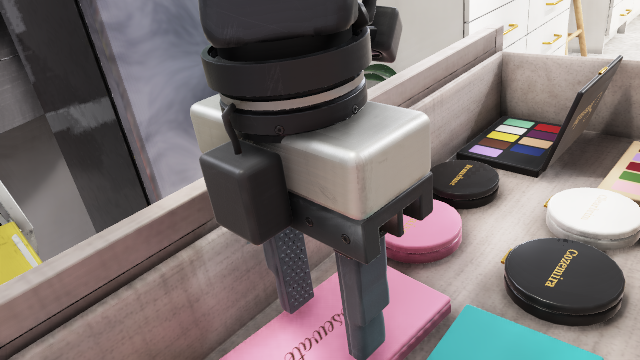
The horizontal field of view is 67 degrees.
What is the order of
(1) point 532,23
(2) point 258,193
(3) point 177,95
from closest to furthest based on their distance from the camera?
(2) point 258,193, (3) point 177,95, (1) point 532,23

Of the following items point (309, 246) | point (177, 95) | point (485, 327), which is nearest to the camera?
point (485, 327)

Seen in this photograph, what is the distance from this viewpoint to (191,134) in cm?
85.1

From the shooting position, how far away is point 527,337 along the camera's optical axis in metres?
0.262

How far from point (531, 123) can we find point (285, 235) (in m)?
0.354

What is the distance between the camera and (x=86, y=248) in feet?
0.782

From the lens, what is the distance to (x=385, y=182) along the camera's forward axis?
179 millimetres

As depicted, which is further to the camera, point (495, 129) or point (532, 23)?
point (532, 23)

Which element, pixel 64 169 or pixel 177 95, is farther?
pixel 64 169

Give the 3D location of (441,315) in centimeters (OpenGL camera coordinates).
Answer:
(7.4, -8.3, -29.3)

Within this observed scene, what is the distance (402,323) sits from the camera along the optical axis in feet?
0.929

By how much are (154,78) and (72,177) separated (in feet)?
1.643

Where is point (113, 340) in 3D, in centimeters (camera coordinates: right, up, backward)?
(-10.5, -8.2, -24.5)

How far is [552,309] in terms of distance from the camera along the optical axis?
27.9 cm

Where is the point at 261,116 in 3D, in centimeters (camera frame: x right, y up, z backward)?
(-2.2, 2.4, -18.3)

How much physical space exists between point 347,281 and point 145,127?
64.6 cm

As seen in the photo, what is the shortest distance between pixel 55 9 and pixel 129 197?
0.348 meters

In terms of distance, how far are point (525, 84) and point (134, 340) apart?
1.477 ft

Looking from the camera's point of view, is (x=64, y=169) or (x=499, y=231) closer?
(x=499, y=231)

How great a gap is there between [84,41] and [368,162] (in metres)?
0.725

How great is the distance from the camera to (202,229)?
0.281 m

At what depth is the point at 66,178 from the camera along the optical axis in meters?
1.218

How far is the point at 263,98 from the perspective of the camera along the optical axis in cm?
18.1
